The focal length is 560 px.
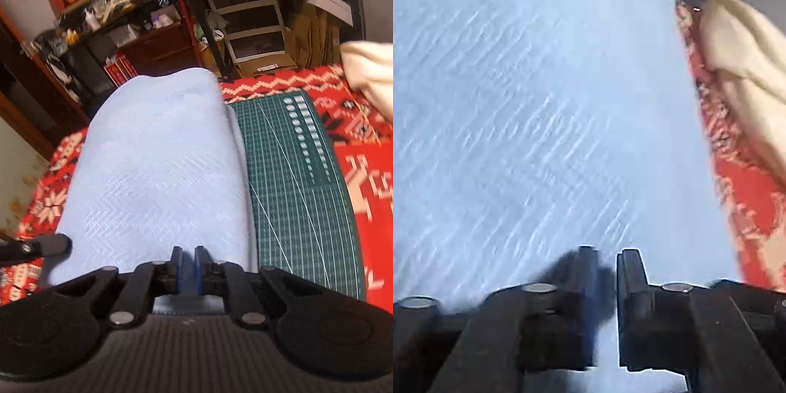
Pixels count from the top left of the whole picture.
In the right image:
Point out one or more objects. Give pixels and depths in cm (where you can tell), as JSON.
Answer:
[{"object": "cream garment", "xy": [775, 93], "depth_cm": 55.3}, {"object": "light blue textured garment", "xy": [470, 64]}]

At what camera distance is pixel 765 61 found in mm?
556

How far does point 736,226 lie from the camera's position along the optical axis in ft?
1.471

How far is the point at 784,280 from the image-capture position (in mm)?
473

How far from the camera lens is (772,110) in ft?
1.787

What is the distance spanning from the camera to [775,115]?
21.43 inches

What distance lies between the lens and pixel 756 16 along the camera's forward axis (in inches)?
21.80
